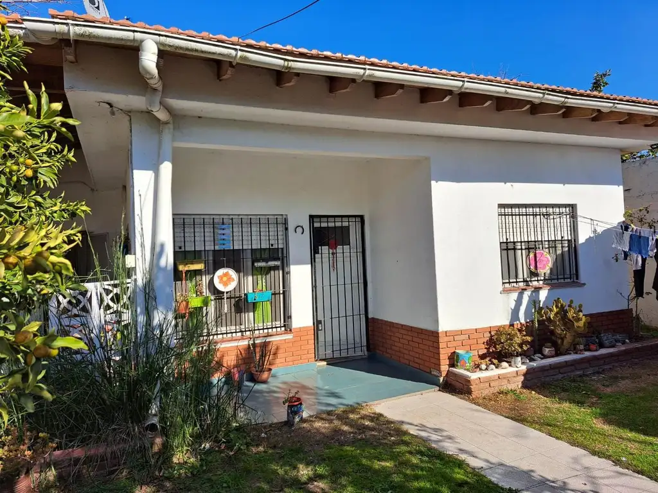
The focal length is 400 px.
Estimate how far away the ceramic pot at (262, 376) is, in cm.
724.6
